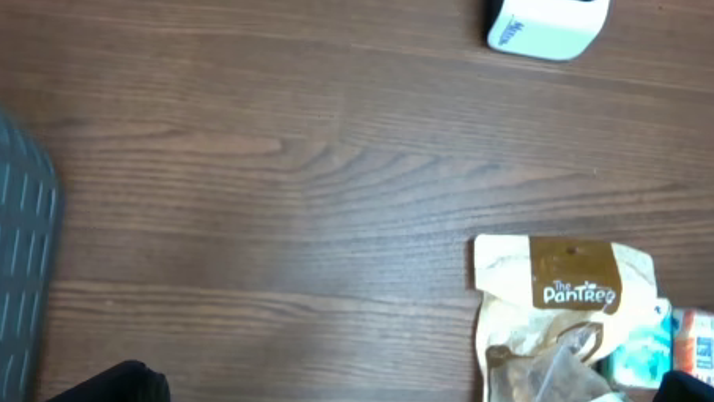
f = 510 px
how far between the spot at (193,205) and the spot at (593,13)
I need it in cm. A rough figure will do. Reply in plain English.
The Euclidean distance from the spot at (193,205) to the spot at (593,13) measures 36 centimetres.
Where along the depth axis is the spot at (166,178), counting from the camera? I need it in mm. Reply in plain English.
The estimated depth of the spot at (166,178) from the camera is 416 millimetres.
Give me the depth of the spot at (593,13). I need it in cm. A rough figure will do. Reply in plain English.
Looking through the camera, the spot at (593,13) is about 41 centimetres away.
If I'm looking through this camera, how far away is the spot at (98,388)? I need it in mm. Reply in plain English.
Seen from the camera, the spot at (98,388) lies at a depth of 83 millimetres.
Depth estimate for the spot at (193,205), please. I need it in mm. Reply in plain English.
Looking through the camera, the spot at (193,205) is about 414 millimetres away.
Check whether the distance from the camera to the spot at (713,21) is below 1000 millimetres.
yep
